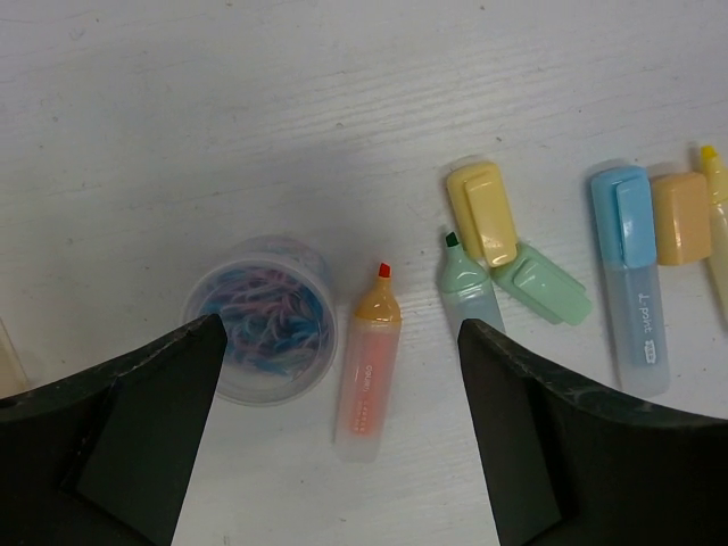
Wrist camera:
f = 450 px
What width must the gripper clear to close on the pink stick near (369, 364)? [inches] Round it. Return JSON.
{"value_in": 1}
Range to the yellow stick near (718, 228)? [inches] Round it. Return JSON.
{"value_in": 8}
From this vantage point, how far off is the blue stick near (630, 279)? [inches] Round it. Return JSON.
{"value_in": 8}
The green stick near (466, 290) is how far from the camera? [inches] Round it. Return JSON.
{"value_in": 8}
